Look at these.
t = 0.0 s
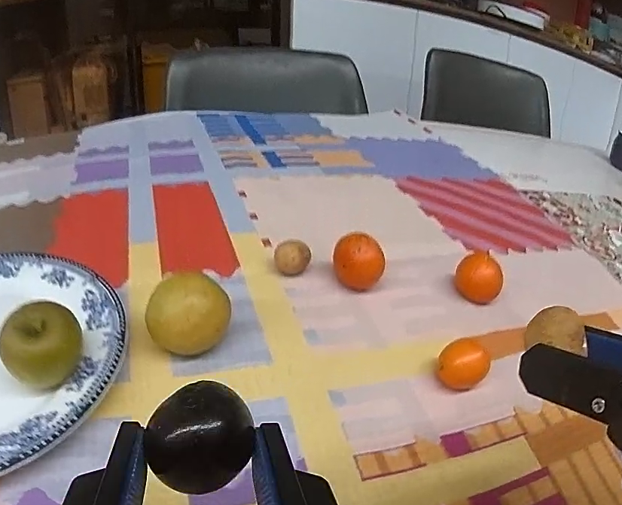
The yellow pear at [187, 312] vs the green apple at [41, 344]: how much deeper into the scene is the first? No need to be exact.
2 inches.
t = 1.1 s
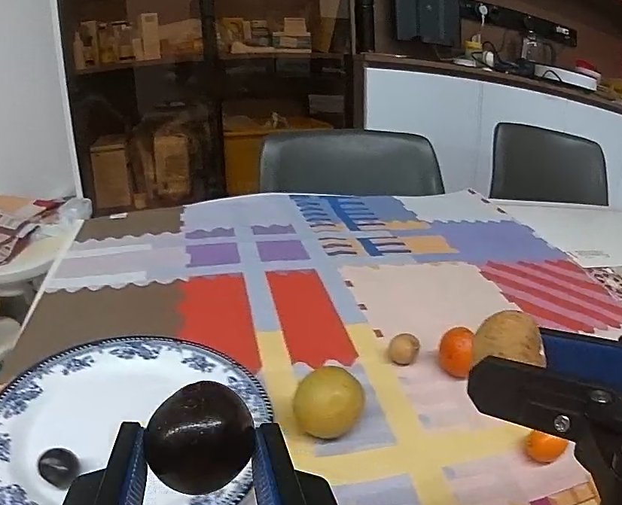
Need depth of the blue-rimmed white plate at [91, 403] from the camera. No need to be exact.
12 inches.
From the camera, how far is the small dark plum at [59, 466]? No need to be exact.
9 inches.
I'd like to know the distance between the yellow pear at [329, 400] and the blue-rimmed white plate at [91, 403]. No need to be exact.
7 inches.
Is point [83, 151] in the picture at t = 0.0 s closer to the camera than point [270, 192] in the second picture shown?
Yes.
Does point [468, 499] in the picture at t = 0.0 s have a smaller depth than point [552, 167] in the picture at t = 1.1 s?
Yes.
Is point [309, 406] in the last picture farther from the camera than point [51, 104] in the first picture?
No.
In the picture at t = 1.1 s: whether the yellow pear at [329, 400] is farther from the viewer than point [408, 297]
No.
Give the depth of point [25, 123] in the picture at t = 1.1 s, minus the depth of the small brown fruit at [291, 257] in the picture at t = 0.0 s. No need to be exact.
41 inches.
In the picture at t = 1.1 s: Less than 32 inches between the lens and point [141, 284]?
Yes.
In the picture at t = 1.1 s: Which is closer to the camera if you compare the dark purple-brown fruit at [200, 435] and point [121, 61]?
The dark purple-brown fruit at [200, 435].
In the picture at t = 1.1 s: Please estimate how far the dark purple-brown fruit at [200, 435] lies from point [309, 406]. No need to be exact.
8 inches.
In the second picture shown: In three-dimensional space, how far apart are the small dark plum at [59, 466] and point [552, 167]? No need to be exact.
46 inches.
